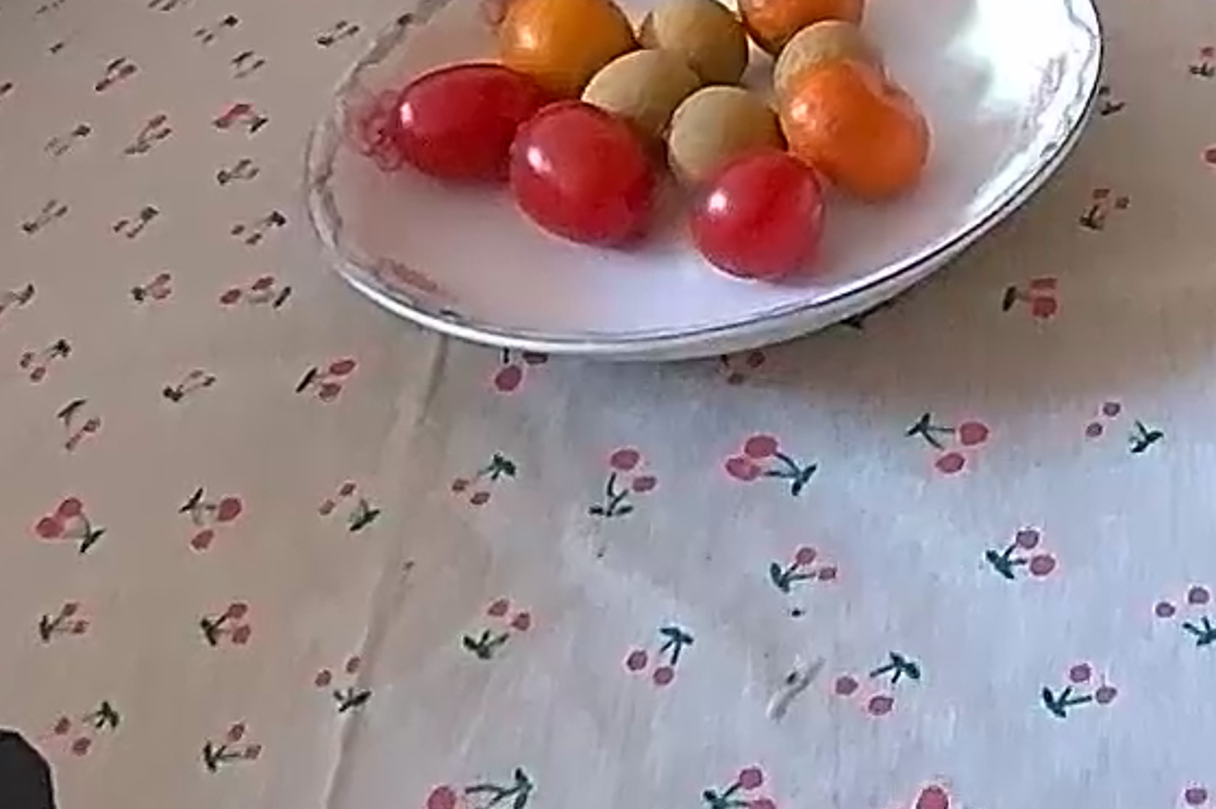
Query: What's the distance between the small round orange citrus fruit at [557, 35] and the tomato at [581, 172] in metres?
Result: about 0.054 m
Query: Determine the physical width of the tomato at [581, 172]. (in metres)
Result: about 0.035 m
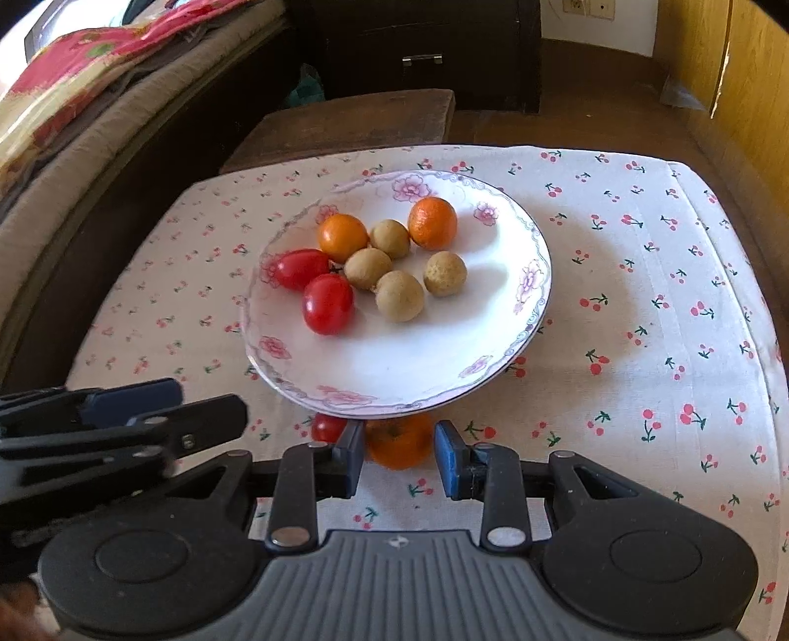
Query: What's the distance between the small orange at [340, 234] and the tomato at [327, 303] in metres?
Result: about 0.053 m
